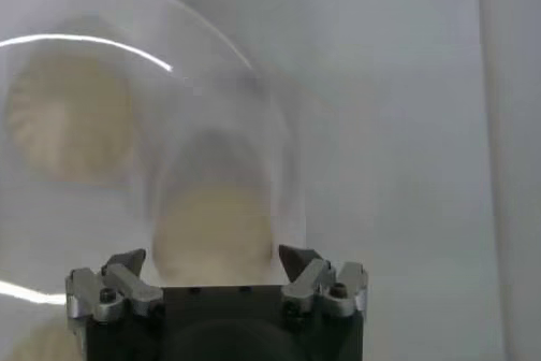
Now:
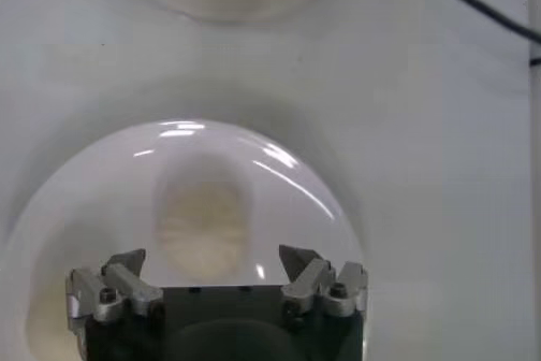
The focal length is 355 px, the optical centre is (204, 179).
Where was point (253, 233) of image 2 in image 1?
[149, 114]
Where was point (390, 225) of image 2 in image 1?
[324, 94]
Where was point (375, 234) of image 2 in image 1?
[307, 107]
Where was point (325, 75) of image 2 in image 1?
out of view
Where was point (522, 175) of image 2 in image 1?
[470, 26]
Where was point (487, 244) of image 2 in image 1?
[438, 109]
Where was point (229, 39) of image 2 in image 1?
out of view
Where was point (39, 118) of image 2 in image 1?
out of view
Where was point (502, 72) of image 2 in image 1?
out of view
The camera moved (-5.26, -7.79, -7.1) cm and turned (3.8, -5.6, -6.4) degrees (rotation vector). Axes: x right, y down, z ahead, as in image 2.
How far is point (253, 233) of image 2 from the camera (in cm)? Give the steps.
Same point in image 1: (149, 114)
Lens distortion: small
With the camera's turn undone = (149, 114) rotated by (-3.8, 5.6, 6.4) degrees = (191, 135)
Disparity in y = 135 − 233 = -98 px
Pixels from centre = 135 − 179 = -44 px
Depth = (focal length × move down − pixels from centre × move ahead) / disparity = (355 × (-7.79) − (-44) × (-7.1)) / (-98) = (-2765.45 − 312.4) / (-98) = -3077.85 / (-98) = 31.4 cm
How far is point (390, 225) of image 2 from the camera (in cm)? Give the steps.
Same point in image 1: (324, 94)
Lens distortion: small
With the camera's turn undone = (324, 94) rotated by (-3.8, 5.6, 6.4) degrees = (370, 132)
Disparity in y = 132 − 225 = -93 px
Pixels from centre = 132 − 179 = -47 px
Depth = (focal length × move down − pixels from centre × move ahead) / disparity = (355 × (-7.79) − (-47) × (-7.1)) / (-93) = (-2765.45 − 333.7) / (-93) = -3099.15 / (-93) = 33.3 cm
